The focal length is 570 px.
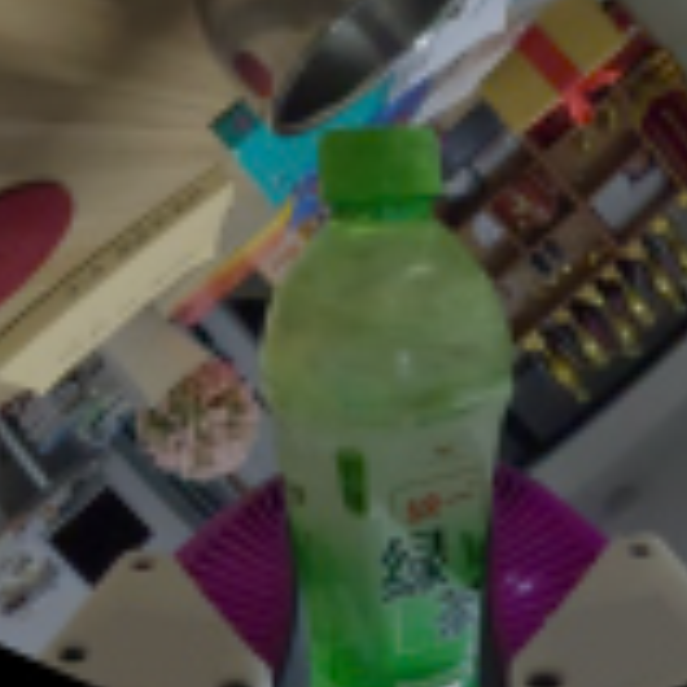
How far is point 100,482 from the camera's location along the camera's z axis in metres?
2.732

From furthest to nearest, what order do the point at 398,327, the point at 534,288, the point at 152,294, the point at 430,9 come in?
the point at 534,288 → the point at 152,294 → the point at 430,9 → the point at 398,327

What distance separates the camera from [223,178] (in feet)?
1.090

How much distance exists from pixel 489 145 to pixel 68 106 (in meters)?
2.110

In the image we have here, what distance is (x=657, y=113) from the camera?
2621 mm

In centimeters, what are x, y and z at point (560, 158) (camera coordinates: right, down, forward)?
(120.6, -100.2, 286.4)

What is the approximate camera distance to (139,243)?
11.99 inches

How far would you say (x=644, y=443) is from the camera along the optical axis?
3291 mm

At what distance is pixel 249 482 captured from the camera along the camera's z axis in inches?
157.68

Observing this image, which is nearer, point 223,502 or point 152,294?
point 152,294

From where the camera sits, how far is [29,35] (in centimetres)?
11.0

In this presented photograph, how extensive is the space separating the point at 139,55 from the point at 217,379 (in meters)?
0.341

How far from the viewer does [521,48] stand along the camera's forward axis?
61.6 centimetres

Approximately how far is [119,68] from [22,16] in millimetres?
59

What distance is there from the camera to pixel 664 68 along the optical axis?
2.526m

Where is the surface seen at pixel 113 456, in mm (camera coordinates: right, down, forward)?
(-1347, 706, 3097)

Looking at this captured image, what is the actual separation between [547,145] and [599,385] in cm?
155.6

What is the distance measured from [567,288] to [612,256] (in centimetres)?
32.1

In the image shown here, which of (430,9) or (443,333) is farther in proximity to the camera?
(430,9)

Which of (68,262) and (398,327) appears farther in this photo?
(68,262)

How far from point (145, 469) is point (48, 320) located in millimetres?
3275

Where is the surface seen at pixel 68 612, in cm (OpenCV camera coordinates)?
(-119.4, 121.6, 201.6)

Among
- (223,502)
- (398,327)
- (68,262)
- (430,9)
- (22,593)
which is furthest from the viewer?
(223,502)
